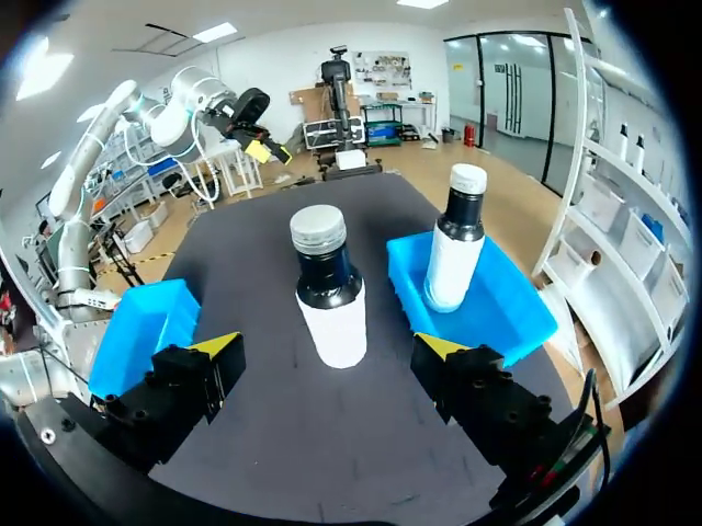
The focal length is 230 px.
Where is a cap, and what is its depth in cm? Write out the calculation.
Pixel: (318, 227)
Endpoints: (292, 235), (345, 224)
Size in the image = sqrt((345 - 292)**2 + (235 - 224)**2) = 54 px
True size ~ 3.7 cm
Distance = focal length * true size / size in the image = 230 * 3.7 / 54 = 15.8 cm
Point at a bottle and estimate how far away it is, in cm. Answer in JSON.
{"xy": [459, 232], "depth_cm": 22.4}
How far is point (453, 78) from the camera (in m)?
3.07
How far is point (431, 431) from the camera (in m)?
0.19
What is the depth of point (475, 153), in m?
3.01
